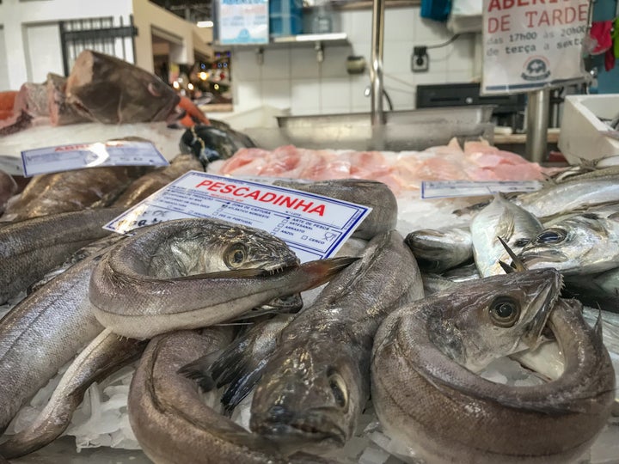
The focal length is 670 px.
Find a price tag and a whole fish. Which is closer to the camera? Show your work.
Price tag: at (251, 210), depth ≈ 50.4 cm
Whole fish: at (196, 275), depth ≈ 37.3 cm
Depths: 37.3 < 50.4
Closer: whole fish
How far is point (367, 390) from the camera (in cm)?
34.2
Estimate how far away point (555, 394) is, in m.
0.305
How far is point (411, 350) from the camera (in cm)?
32.9
